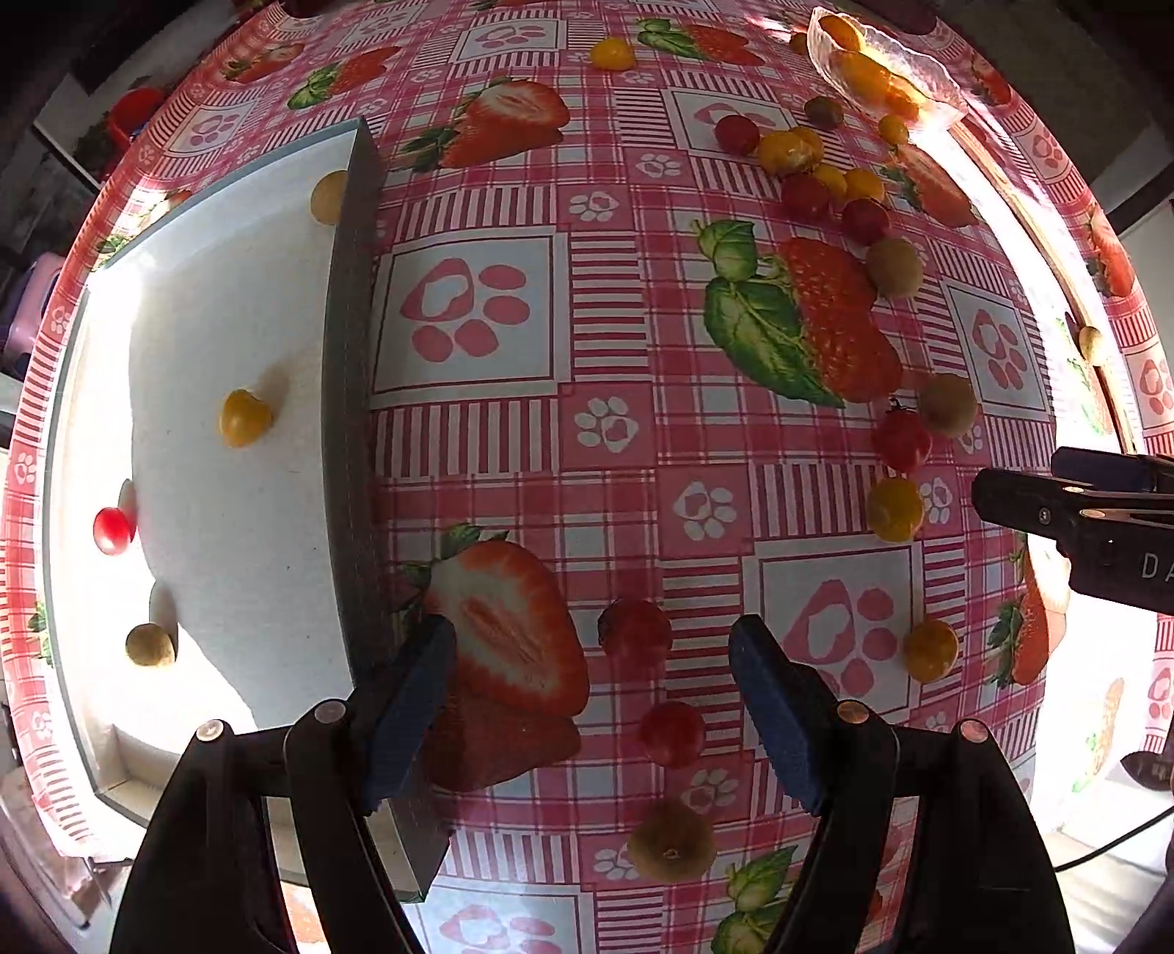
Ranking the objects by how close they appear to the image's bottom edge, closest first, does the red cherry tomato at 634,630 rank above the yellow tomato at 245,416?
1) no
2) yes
2
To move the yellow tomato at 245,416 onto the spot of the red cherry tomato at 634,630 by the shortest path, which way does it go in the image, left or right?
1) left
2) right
2
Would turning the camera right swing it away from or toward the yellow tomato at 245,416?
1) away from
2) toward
1
